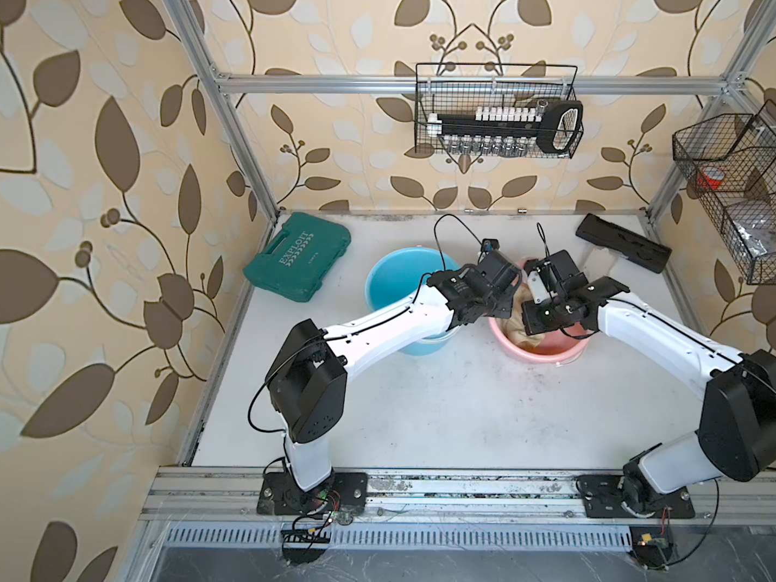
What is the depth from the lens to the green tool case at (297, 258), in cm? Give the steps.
Opposite edges: (269, 292), (325, 223)
True size ≈ 25.0 cm
Size in the image = √((325 − 269)² + (292 − 223)²) = 89 px
Focal length ≈ 400 px
Depth = focal length × true size / size in the image = 400 × 25.0 / 89 = 112.4 cm
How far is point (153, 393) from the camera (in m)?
0.770
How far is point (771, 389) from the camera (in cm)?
43.3
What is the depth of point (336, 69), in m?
0.920
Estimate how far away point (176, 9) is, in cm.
80.0
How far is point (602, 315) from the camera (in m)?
0.596
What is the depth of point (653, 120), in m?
1.020
